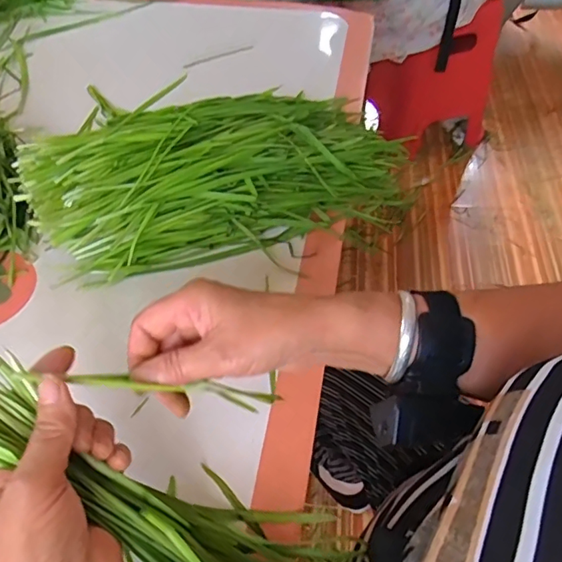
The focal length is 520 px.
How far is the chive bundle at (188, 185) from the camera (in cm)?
48.9
